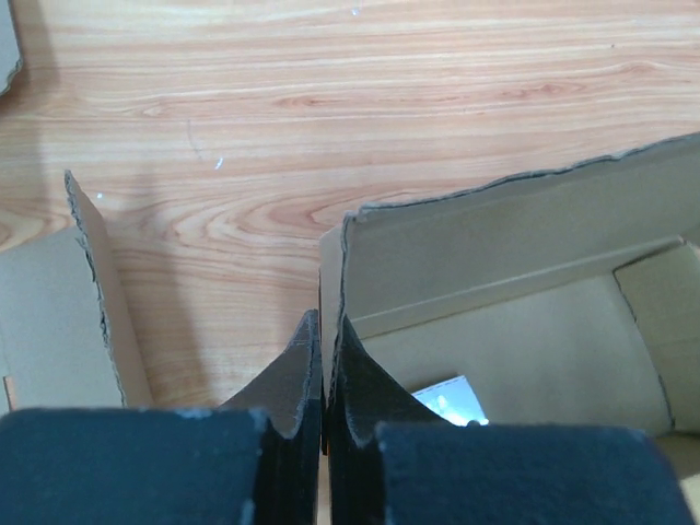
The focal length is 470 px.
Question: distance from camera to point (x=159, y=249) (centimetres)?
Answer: Roughly 24.0 centimetres.

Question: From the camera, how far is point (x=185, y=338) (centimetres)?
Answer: Roughly 23.2 centimetres.

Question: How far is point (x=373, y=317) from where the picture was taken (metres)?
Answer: Roughly 0.210 metres.

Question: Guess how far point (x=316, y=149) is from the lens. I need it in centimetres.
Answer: Roughly 26.4 centimetres.

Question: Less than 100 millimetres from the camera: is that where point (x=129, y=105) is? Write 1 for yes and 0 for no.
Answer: 0

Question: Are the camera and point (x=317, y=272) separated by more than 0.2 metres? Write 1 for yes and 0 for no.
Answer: 1

